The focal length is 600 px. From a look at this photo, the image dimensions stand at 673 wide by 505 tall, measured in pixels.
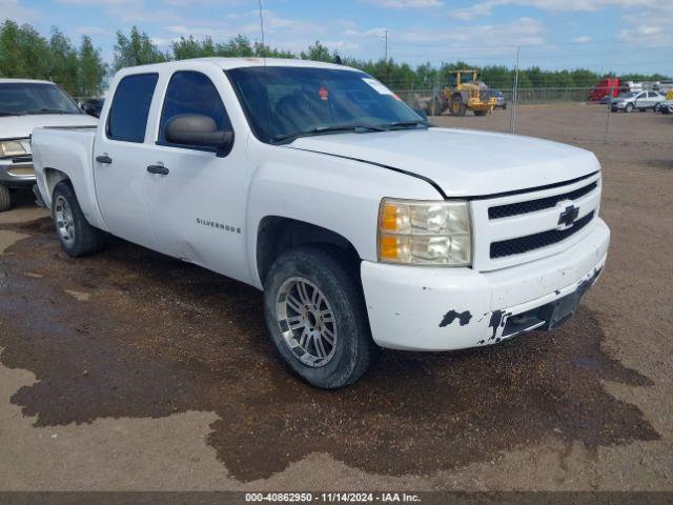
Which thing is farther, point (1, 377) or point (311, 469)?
point (1, 377)

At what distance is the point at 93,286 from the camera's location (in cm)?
541

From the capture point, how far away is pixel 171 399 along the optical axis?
343 centimetres

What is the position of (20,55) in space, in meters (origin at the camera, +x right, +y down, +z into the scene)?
(-15.60, -9.73, 29.81)

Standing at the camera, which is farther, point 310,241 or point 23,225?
point 23,225

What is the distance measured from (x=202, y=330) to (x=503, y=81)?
59.1 metres

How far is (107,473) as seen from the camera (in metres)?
2.80

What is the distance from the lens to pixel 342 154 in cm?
323

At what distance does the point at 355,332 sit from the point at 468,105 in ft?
121

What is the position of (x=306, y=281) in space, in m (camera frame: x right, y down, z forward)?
(-0.16, 0.16, 3.32)

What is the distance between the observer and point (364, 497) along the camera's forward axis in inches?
103

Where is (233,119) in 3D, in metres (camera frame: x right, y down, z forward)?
(-0.64, -0.84, 3.80)

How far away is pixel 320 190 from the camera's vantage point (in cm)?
311

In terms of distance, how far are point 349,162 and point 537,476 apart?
5.70ft

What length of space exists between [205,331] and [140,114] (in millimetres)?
1806

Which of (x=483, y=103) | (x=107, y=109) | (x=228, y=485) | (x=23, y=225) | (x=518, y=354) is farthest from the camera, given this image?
(x=483, y=103)

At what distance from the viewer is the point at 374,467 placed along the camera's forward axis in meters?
2.81

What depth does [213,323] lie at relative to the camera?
4523 mm

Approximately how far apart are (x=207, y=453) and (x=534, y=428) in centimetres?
166

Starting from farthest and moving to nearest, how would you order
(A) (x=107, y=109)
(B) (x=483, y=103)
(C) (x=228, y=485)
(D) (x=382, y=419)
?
1. (B) (x=483, y=103)
2. (A) (x=107, y=109)
3. (D) (x=382, y=419)
4. (C) (x=228, y=485)

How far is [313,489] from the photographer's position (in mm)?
2676

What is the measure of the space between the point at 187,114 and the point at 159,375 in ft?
5.58

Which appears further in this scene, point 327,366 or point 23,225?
point 23,225
